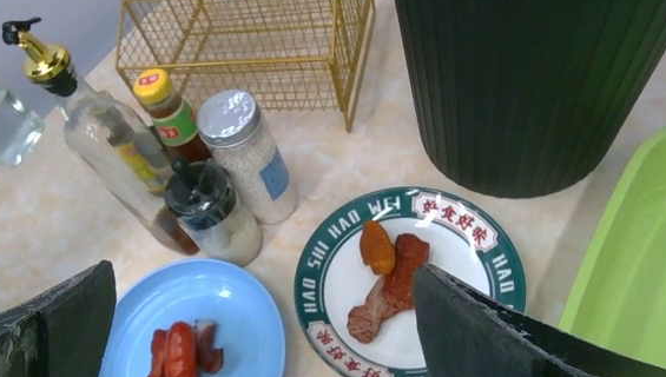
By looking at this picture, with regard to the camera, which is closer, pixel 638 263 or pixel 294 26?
pixel 638 263

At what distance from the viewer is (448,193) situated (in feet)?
1.654

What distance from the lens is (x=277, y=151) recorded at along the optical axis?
0.492m

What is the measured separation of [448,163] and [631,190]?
154 mm

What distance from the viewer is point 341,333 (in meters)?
0.457

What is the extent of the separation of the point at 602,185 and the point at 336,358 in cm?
29.9

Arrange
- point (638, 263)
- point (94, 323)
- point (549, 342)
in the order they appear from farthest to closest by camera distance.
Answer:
point (638, 263) > point (94, 323) > point (549, 342)

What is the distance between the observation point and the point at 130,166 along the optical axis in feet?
1.404

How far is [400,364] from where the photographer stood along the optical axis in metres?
0.436

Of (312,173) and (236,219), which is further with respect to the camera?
(312,173)

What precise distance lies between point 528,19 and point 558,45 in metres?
0.030

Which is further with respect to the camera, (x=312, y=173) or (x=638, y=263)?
(x=312, y=173)

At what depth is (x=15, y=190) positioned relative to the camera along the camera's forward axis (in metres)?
0.654

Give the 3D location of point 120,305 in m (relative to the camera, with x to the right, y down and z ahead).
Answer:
(-0.216, 0.119, 0.494)

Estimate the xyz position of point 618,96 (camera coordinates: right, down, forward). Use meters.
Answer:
(0.209, -0.068, 0.401)

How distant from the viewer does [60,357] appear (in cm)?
10.2

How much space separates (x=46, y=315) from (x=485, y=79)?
0.348m

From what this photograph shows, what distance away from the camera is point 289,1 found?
29.98 inches

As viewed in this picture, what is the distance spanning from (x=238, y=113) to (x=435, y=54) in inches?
6.64

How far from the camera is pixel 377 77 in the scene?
2.103 ft

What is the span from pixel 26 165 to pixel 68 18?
26.6 cm

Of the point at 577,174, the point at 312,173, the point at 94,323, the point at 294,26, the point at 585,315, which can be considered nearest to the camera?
the point at 94,323

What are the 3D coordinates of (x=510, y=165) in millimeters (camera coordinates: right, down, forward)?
(155, -20, 469)
